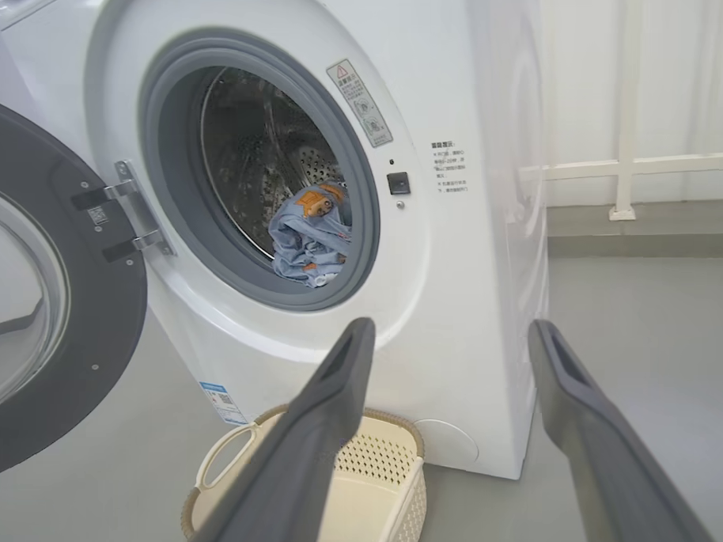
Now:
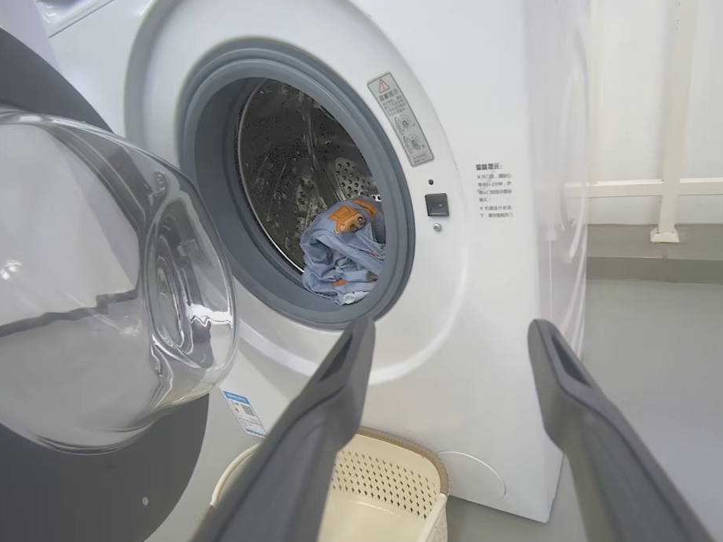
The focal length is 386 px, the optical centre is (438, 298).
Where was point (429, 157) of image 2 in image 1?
[389, 138]
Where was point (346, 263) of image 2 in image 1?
[316, 247]
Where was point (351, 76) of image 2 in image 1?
[310, 63]
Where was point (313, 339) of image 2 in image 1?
[285, 322]
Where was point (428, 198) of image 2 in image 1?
[390, 177]
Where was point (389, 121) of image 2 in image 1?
[349, 105]
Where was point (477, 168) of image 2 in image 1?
[433, 146]
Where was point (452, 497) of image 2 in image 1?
[428, 464]
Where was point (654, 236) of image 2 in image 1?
[612, 214]
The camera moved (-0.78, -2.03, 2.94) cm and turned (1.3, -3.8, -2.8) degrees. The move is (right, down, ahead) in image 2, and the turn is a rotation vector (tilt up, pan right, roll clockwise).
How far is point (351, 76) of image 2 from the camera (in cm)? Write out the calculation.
In image 1: (310, 63)
Lens distortion: small
Without the rotation = (310, 63) rotated by (-1.3, 3.8, 2.8) degrees = (350, 74)
Disparity in y = 74 - 76 = -2 px, too small to triangulate
Depth by eye ≈ 35.2 cm
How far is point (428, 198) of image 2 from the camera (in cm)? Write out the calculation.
In image 1: (390, 177)
Lens distortion: small
Without the rotation = (390, 177) rotated by (-1.3, 3.8, 2.8) degrees = (422, 186)
Disparity in y = 186 - 198 = -12 px
Pixels from centre = 186 - 298 = -112 px
Depth = (focal length · move down - pixels from centre · move ahead) / disparity = (386 · (-2.03) - (-112) · 2.94) / (-12) = (-783.58 - (-329.28)) / (-12) = -454.3 / (-12) = 37.9 cm
